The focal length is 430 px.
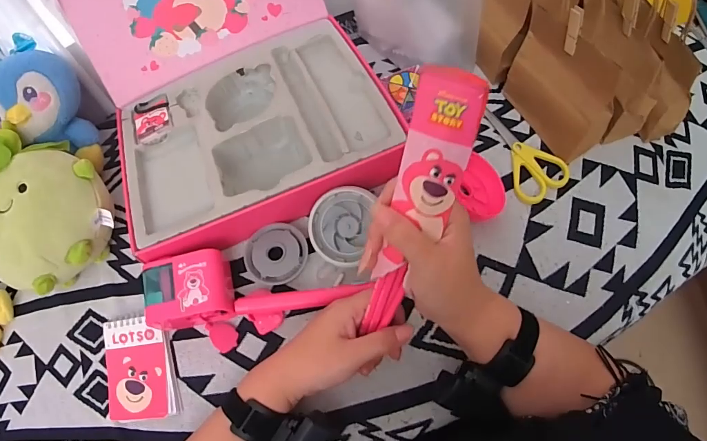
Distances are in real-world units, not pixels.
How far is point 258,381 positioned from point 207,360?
106 mm

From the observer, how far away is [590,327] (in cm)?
39.8

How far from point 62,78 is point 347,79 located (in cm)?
36.9

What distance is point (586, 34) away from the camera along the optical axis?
36.2 centimetres

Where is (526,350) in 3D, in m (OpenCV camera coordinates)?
(0.147, 0.105, 0.320)

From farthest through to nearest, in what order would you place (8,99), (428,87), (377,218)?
(8,99) → (377,218) → (428,87)

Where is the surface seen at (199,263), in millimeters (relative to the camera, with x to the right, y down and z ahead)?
(-152, 43, 403)

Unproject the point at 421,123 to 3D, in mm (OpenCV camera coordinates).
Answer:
(45, -61, 267)

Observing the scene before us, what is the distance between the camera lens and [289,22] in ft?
1.680

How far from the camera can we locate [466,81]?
24.9cm

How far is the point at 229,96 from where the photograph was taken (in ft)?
1.735

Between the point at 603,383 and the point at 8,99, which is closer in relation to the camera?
the point at 603,383

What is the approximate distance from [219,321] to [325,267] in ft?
0.419

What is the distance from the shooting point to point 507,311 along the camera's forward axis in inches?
12.72

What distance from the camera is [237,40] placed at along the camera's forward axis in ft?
1.663

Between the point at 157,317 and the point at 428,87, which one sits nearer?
the point at 428,87

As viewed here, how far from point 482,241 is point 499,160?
103mm

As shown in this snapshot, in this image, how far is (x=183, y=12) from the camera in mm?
463

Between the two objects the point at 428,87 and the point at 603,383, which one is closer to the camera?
the point at 428,87

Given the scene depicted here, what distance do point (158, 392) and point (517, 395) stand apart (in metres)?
0.358

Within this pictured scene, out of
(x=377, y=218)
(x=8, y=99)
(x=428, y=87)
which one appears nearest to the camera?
(x=428, y=87)

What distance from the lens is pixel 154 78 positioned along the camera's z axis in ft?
1.628

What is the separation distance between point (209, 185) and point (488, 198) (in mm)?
307
